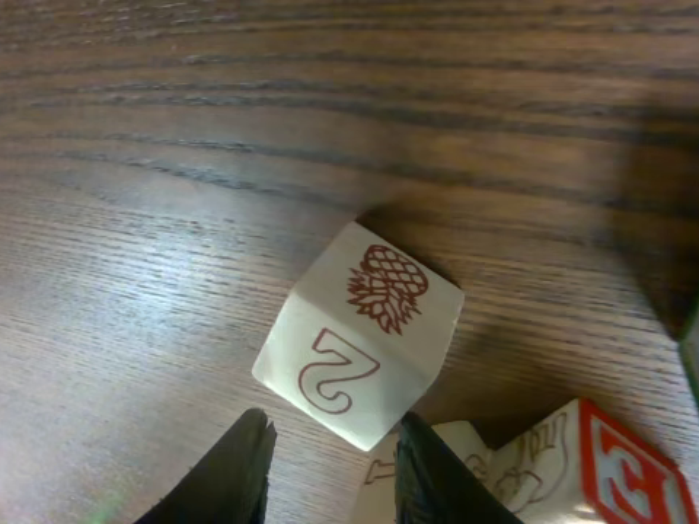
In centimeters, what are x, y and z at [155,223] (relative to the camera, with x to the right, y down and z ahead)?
(-5.5, -1.1, 13.2)

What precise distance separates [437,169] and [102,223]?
10.3cm

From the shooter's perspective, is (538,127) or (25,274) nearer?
(538,127)

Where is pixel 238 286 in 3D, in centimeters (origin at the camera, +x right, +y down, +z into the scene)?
(-3.1, 0.7, 13.1)

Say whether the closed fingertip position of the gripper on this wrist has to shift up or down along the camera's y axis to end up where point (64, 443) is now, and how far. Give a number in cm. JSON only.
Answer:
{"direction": "down", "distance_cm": 5.2}

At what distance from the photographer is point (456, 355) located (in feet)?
0.38

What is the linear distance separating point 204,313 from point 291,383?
56 millimetres

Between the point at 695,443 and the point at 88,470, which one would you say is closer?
the point at 695,443

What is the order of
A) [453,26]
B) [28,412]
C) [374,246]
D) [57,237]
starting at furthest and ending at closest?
[28,412]
[57,237]
[374,246]
[453,26]

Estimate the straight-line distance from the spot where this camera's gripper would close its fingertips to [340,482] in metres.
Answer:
0.07

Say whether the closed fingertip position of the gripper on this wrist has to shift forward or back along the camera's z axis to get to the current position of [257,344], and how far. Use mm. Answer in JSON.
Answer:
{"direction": "forward", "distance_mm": 44}

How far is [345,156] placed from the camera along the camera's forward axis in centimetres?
10.2

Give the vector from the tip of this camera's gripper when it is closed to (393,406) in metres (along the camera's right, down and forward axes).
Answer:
(0.013, -0.007, -0.005)

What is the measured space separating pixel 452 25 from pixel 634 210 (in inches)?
1.84

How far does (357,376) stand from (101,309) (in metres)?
0.11

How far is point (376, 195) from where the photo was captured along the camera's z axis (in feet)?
0.34

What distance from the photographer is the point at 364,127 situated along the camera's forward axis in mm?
98

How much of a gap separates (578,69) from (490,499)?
6.9 centimetres

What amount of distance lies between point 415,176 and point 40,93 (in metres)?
0.11

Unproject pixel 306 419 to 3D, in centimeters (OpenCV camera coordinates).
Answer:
(-1.3, 4.9, 14.7)

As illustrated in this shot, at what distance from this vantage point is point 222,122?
10.9 centimetres

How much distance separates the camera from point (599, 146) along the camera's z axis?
0.277 feet

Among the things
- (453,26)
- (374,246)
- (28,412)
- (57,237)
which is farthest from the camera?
(28,412)

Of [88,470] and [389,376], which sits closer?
[389,376]

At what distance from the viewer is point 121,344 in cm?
16.5

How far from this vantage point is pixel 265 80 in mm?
101

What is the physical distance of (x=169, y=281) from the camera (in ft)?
0.46
